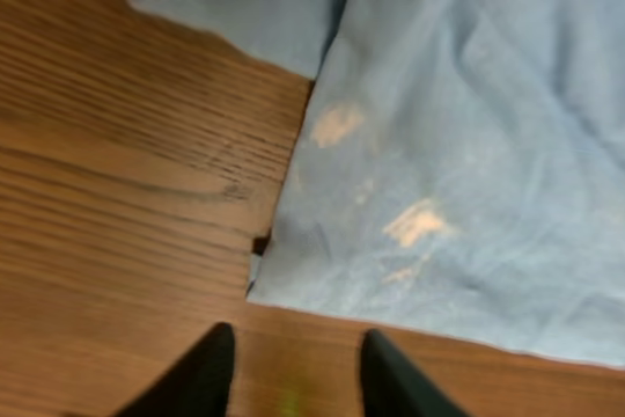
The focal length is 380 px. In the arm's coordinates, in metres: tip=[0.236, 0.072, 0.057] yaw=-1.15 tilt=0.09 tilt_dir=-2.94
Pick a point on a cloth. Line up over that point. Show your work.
Cloth: at (472, 225)
Going straight down, the gripper lands at: (301, 210)
Error right in the image ≈ 0.070 m
Error up in the image ≈ -0.005 m
Image right, in the arm's axes = (cos(yaw), sin(yaw)) = (cos(-1.15), sin(-1.15)) = (0.408, -0.913)
Image up, in the arm's axes = (-sin(yaw), cos(yaw)) = (0.913, 0.408)
Move = error right · image right + error up · image up = 0.070 · (0.408, -0.913) + (-0.005) · (0.913, 0.408) = (0.024, -0.066) m
Target = tip + move = (0.236, 0.072) + (0.024, -0.066) = (0.260, 0.006) m
Length of the move = √(0.024² + (-0.066)²) = 0.070 m
Lined up before the move (within 0.02 m)? 0.070 ≥ 0.02, so no
